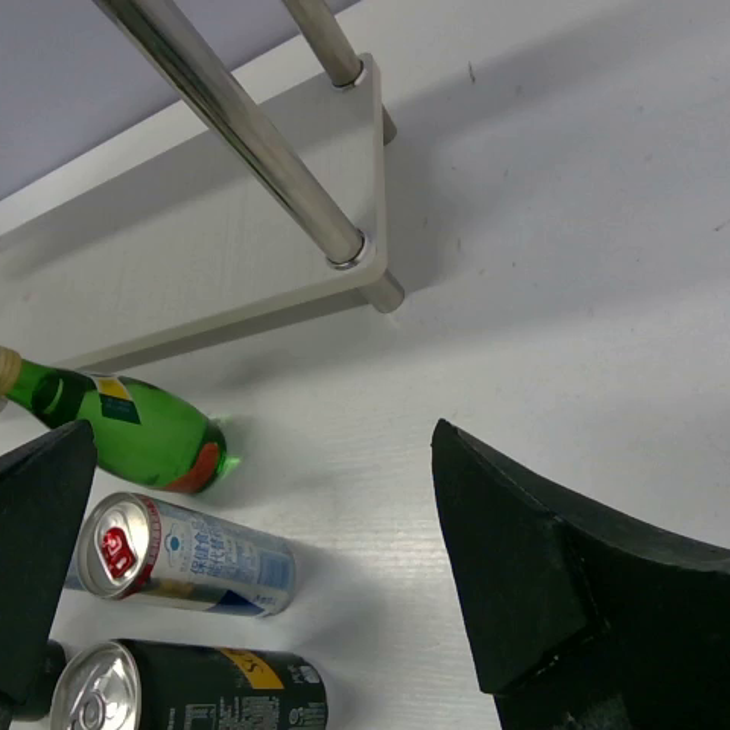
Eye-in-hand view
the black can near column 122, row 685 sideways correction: 5.9 cm to the left
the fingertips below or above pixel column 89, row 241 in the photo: below
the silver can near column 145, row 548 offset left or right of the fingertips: 5.9 cm to the left
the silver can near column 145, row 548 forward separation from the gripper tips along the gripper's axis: 3.1 cm
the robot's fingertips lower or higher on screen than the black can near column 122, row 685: higher
